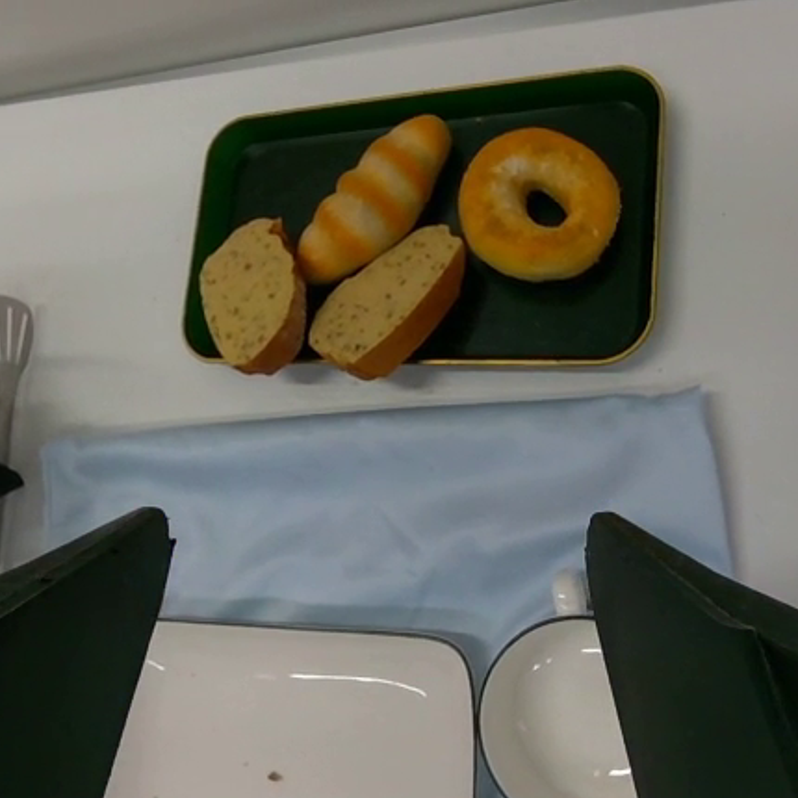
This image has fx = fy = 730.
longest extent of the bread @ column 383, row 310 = 104 mm
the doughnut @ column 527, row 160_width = 93 mm
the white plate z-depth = 439 mm
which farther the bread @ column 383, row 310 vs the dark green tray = The dark green tray
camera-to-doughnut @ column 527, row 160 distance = 416 mm
